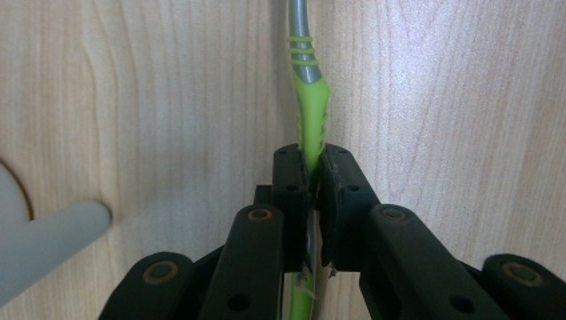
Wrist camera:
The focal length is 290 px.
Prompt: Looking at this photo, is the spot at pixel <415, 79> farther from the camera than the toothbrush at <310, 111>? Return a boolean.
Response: True

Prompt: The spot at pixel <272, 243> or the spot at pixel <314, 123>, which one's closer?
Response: spot at pixel <272, 243>

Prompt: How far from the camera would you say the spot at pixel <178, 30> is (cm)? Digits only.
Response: 11.2

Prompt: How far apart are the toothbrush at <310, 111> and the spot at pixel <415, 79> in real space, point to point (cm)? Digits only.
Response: 4.9

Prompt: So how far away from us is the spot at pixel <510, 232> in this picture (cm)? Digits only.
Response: 11.6

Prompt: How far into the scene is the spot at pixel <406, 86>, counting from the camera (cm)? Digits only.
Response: 10.9

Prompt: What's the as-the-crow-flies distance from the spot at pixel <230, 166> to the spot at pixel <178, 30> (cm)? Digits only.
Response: 5.7

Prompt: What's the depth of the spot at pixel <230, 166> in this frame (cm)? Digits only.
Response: 12.1

